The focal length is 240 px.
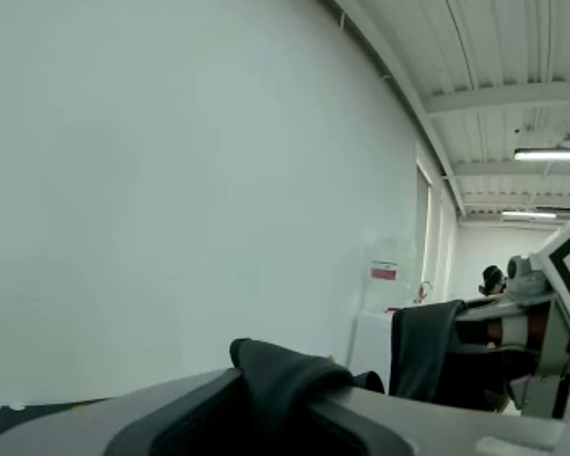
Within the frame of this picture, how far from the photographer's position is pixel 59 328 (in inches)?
17.10

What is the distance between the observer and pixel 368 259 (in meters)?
1.565

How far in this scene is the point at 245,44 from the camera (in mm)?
892

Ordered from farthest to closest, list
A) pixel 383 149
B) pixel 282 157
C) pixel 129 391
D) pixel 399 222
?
pixel 399 222, pixel 383 149, pixel 282 157, pixel 129 391

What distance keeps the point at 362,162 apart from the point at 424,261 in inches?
109.07

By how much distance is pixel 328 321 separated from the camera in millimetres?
1284

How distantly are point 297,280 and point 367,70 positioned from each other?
5.637ft

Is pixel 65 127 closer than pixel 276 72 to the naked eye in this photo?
Yes

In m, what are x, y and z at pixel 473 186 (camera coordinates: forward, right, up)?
(4.482, 3.854, 0.914)

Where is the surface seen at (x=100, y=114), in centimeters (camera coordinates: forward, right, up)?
(52.8, -48.1, 31.7)

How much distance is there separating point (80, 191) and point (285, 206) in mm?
745

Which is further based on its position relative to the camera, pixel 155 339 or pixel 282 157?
pixel 282 157

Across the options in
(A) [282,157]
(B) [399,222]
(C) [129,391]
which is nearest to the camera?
(C) [129,391]

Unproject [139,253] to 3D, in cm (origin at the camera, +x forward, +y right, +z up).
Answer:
(60.8, -40.2, -6.4)

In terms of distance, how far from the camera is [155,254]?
2.107ft

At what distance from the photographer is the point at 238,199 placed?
86.2 centimetres

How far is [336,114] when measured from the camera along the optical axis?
1.361 meters

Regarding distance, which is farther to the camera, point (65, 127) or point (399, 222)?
point (399, 222)

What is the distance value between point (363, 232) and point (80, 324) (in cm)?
152.6

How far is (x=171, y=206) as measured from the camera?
0.683m

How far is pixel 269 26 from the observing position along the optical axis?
0.997 m

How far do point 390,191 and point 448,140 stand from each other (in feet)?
6.802

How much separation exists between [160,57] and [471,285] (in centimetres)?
660.8
